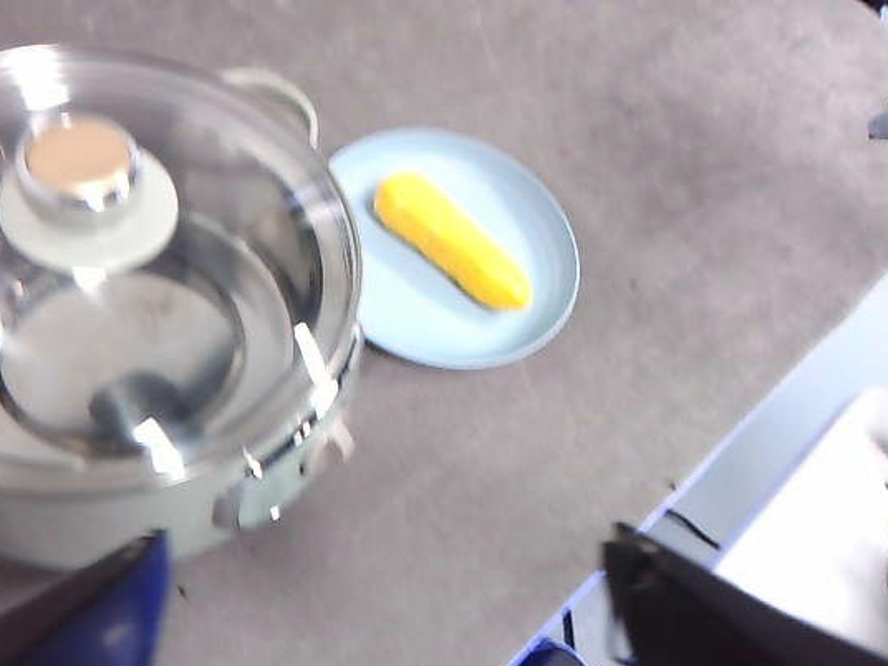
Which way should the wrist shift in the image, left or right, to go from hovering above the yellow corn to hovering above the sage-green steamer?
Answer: Left.
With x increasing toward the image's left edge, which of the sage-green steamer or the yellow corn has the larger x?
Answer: The sage-green steamer.
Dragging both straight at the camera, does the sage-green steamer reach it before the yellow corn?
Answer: Yes.
